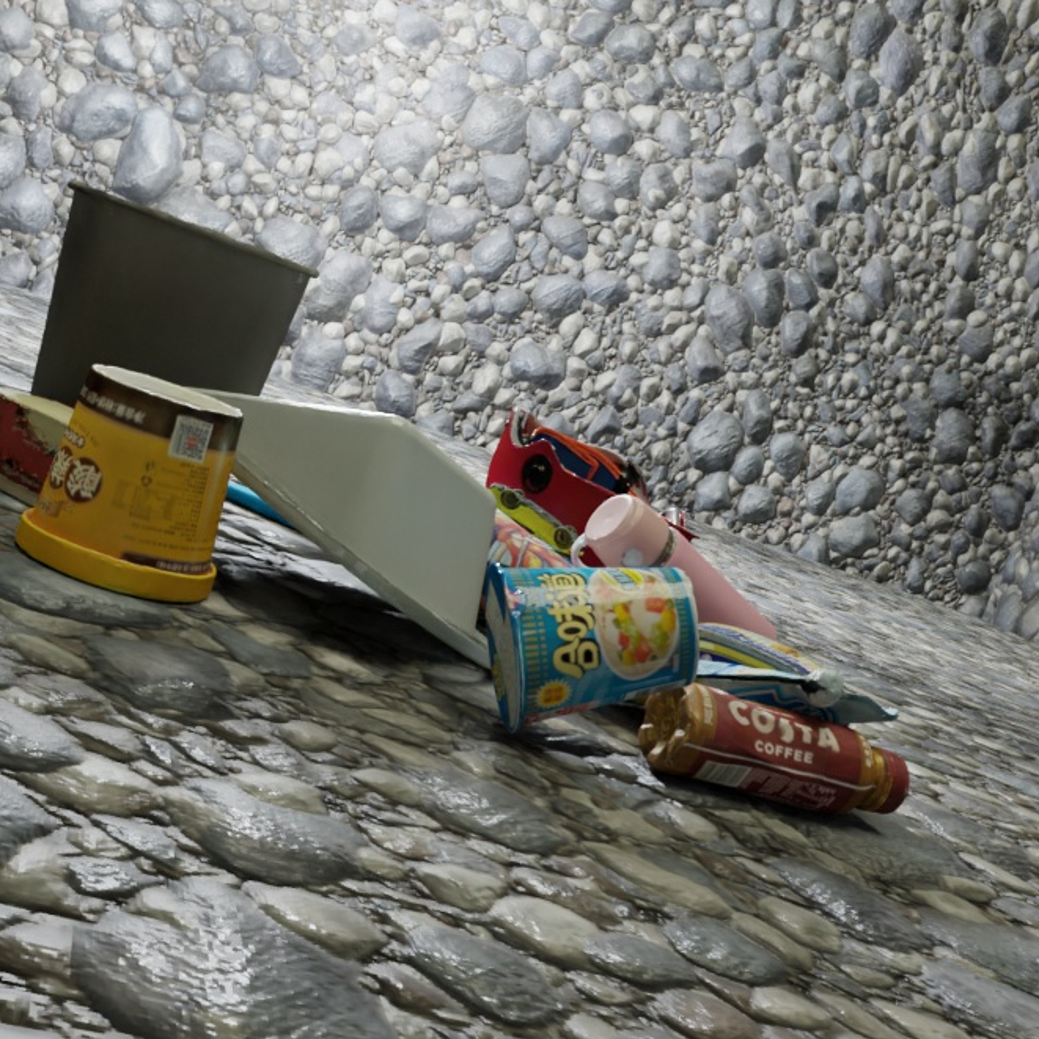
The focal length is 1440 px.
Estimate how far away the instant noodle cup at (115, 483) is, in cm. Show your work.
Edge pixels: (170, 382), (101, 588)
Real size ≈ 13.0 cm
Size in pixels = √((170 - 101)² + (588 - 382)²) = 217 px
Distance = focal length × real size / size in pixels = 1440 × 13.0 / 217 = 86.3 cm
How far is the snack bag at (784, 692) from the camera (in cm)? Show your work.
Edge pixels: (700, 662), (896, 715)
Real size ≈ 13.5 cm
Size in pixels = √((896 - 700)² + (715 - 662)²) = 203 px
Distance = focal length × real size / size in pixels = 1440 × 13.5 / 203 = 95.8 cm
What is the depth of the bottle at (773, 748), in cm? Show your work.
Edge pixels: (642, 719), (908, 787)
Real size ≈ 16.9 cm
Size in pixels = √((908 - 642)² + (787 - 719)²) = 275 px
Distance = focal length × real size / size in pixels = 1440 × 16.9 / 275 = 88.5 cm
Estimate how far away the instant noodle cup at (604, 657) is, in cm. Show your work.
Edge pixels: (489, 647), (699, 647)
Real size ≈ 12.0 cm
Size in pixels = 699 - 489 = 210 px
Distance = focal length × real size / size in pixels = 1440 × 12.0 / 210 = 82.3 cm
